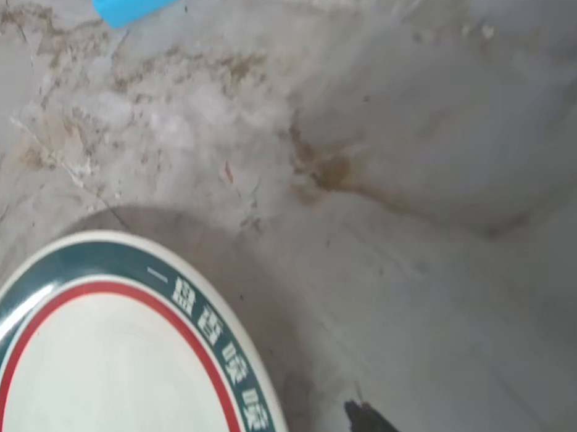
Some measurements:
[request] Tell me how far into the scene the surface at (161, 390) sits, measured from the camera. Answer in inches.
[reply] That's 6.7 in.
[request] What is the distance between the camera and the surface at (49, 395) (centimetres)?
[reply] 18.4 cm, roughly.
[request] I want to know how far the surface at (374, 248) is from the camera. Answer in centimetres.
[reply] It's about 16.0 cm away.
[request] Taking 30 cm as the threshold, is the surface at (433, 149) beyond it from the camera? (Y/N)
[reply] N
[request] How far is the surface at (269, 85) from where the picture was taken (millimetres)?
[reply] Roughly 180 mm from the viewpoint.
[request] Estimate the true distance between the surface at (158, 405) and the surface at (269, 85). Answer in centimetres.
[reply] Roughly 13.5 cm.
